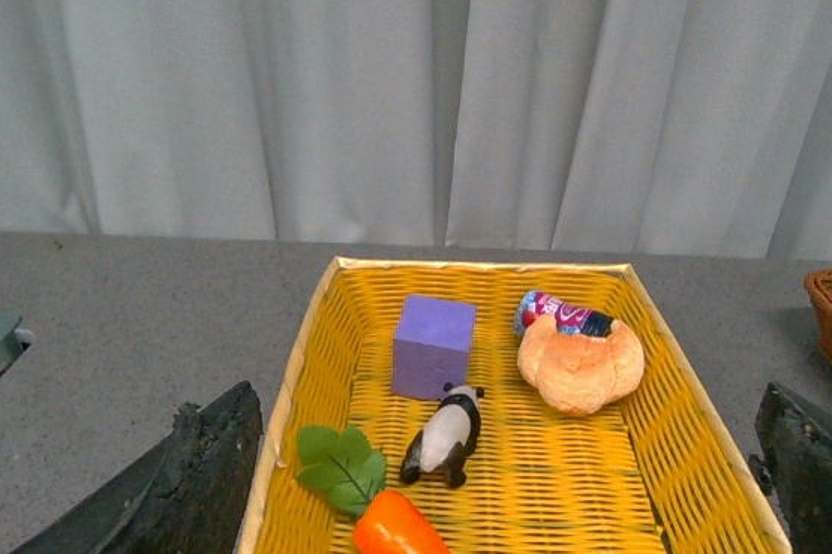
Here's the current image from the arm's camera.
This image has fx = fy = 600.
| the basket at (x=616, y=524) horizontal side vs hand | right |
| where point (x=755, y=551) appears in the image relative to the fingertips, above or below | below |
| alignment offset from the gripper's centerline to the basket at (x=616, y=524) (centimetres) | 10.3 to the right; 26.7 down |
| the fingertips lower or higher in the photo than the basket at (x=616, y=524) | higher |
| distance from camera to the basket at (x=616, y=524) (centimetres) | 39.9 |
